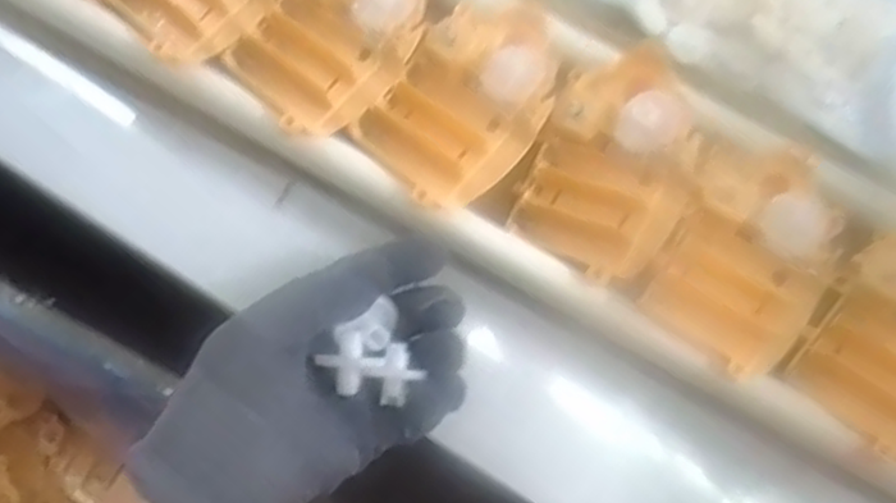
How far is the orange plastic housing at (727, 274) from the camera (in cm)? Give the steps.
Opposite edges: (799, 150), (705, 353)
Real size ≈ 9.8 cm
Size in the image = √((799 - 705)² + (353 - 150)²) = 224 px
Focal length ≈ 870 px
Depth = focal length · real size / size in the image = 870 · 9.8 / 224 = 38.1 cm
